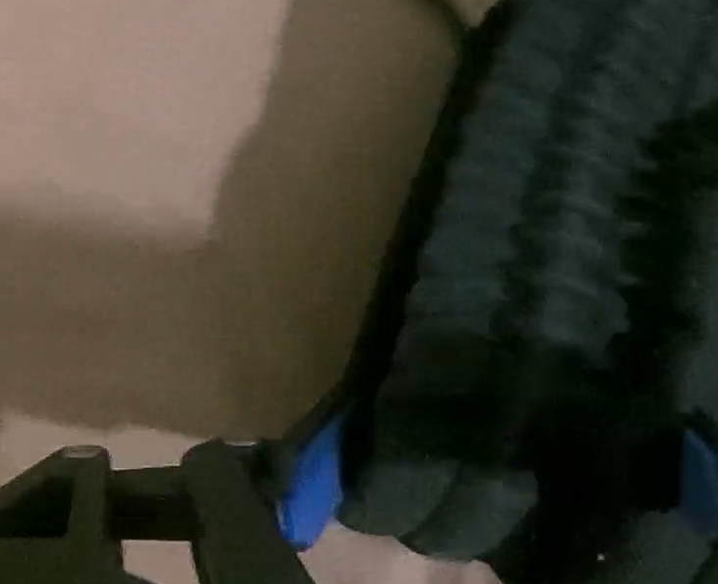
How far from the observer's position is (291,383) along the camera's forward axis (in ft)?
0.600

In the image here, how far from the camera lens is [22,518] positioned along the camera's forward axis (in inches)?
3.63

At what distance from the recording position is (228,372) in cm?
17.8

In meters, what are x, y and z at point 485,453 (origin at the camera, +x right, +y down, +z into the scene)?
(0.023, 0.030, 0.134)

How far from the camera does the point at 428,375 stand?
13.9 centimetres

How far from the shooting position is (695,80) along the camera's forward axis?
0.166 meters

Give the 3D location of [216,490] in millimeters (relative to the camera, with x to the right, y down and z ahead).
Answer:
(-20, 26, 95)

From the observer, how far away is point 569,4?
6.64 inches

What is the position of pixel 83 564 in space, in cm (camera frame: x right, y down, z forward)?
(-3.2, 3.0, 7.5)

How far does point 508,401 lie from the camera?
5.35 inches

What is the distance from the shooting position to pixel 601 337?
14.4cm

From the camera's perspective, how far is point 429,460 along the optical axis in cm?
13.5
